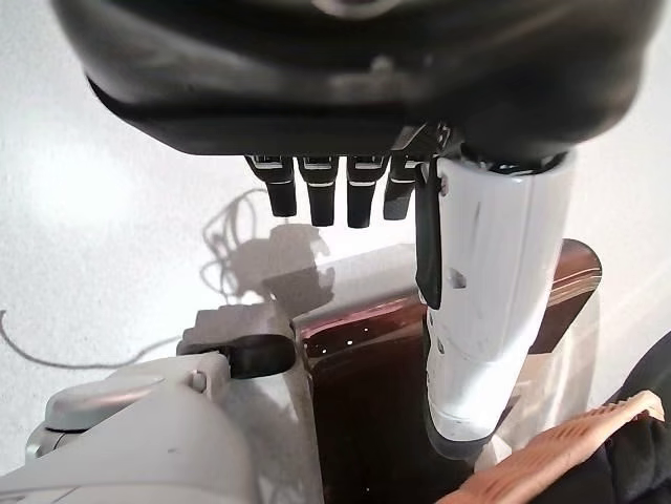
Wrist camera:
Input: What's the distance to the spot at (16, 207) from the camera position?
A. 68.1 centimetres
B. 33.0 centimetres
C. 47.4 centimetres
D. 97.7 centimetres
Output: C. 47.4 centimetres
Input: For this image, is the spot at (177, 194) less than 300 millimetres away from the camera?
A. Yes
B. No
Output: B. No
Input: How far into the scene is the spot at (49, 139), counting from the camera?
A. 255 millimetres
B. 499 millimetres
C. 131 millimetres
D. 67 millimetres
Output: B. 499 millimetres
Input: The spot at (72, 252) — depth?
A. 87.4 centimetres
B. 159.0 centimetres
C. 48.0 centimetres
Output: C. 48.0 centimetres
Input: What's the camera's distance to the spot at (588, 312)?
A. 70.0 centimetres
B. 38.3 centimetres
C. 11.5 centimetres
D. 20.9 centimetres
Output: A. 70.0 centimetres
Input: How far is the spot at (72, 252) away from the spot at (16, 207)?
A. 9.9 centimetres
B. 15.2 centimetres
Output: A. 9.9 centimetres
